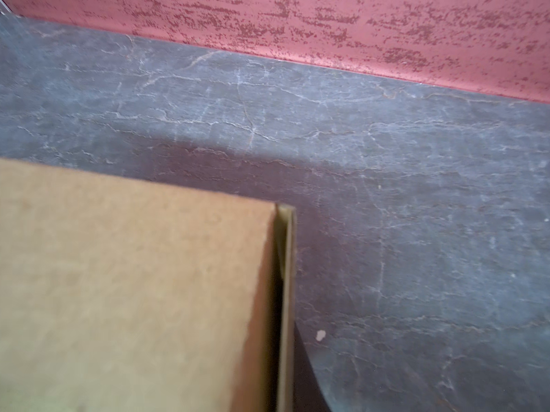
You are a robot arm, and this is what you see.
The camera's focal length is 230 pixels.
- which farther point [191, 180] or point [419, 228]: point [191, 180]
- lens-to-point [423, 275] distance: 17.9cm
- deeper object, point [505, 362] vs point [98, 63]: point [98, 63]
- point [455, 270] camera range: 18.0cm
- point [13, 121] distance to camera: 27.7cm
